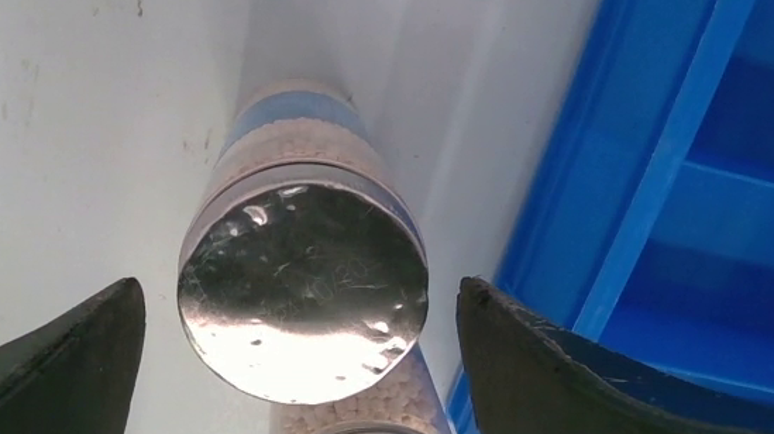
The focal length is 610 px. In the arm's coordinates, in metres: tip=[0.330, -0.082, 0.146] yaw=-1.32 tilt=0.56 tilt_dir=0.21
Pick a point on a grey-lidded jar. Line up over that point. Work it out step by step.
Grey-lidded jar: at (301, 258)
Where the gripper would land: (299, 289)
Offset right in the picture ≈ 0.001 m
Offset up in the picture ≈ 0.014 m
Picture right, in the arm's axes = (cos(yaw), sin(yaw)) = (cos(-1.32), sin(-1.32)) = (0.248, -0.969)
Picture up, in the arm's axes = (-sin(yaw), cos(yaw)) = (0.969, 0.248)
Move = offset right × picture right + offset up × picture up = 0.001 × (0.248, -0.969) + 0.014 × (0.969, 0.248) = (0.014, 0.003) m
Goal = tip + move = (0.330, -0.082) + (0.014, 0.003) = (0.344, -0.079) m
Length of the move = √(0.014² + 0.003²) = 0.014 m
Already lined up (within 0.02 m)? 0.014 < 0.02, so yes
